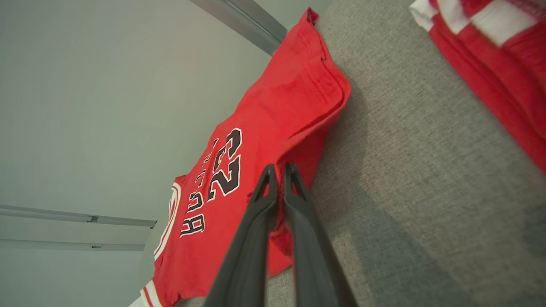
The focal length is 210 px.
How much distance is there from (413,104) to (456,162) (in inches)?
1.58

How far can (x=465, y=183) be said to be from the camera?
91mm

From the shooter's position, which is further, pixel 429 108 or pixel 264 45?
pixel 264 45

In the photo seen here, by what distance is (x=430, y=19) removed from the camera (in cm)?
12.0

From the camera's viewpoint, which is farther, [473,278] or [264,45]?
[264,45]

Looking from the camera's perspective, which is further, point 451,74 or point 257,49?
point 257,49

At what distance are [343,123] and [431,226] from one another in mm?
81

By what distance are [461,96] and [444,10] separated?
4.5cm

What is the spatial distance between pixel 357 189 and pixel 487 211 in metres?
0.059

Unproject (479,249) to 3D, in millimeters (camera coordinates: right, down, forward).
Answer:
(84, 40, 81)

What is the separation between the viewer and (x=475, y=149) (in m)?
0.092

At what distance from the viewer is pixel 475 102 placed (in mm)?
96

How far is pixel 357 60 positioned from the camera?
6.38 inches

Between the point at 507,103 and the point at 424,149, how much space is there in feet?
0.120

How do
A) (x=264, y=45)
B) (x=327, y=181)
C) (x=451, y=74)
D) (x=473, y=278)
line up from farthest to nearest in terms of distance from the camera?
(x=264, y=45), (x=327, y=181), (x=451, y=74), (x=473, y=278)

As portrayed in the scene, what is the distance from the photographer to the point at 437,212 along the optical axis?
9.5 centimetres

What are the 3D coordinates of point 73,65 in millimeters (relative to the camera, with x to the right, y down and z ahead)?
(-405, -174, 409)

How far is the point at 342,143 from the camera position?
146mm

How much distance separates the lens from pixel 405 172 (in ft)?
0.364

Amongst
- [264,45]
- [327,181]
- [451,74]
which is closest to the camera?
[451,74]

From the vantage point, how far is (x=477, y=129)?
9.3cm

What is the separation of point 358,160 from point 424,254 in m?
0.059

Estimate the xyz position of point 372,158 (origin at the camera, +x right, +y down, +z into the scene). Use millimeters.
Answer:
(60, 4, 127)
